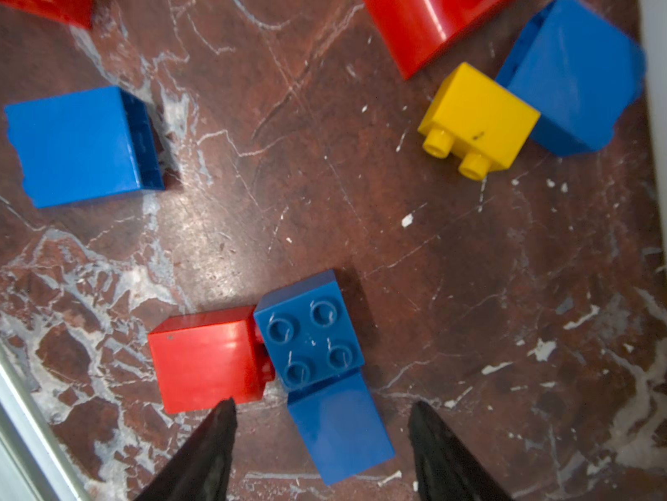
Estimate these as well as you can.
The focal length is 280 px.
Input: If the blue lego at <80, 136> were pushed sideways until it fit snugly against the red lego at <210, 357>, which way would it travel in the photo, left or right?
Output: right
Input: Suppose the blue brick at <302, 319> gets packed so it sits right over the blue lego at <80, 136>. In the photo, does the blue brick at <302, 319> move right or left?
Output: left
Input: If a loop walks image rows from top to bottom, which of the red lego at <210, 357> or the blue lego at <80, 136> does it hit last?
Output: the red lego
